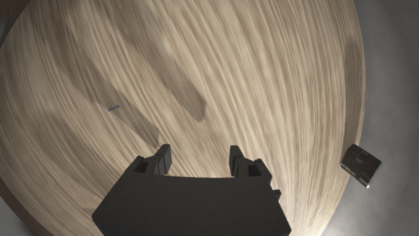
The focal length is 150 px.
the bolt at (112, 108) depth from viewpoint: 5.5 in.
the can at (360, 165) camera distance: 8.5 in.
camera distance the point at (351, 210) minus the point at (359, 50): 7.2 in.
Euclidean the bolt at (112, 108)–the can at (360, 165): 18.7 in.
